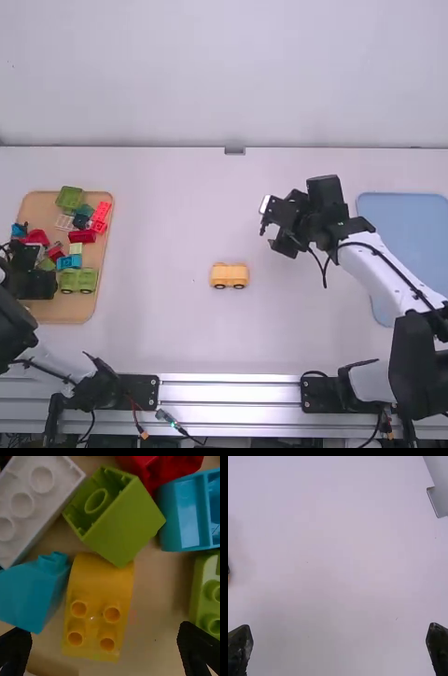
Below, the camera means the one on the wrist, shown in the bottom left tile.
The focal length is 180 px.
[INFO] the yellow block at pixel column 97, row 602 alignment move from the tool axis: left by 0.4 centimetres; up by 1.8 centimetres
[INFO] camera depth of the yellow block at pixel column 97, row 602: 8.8 centimetres
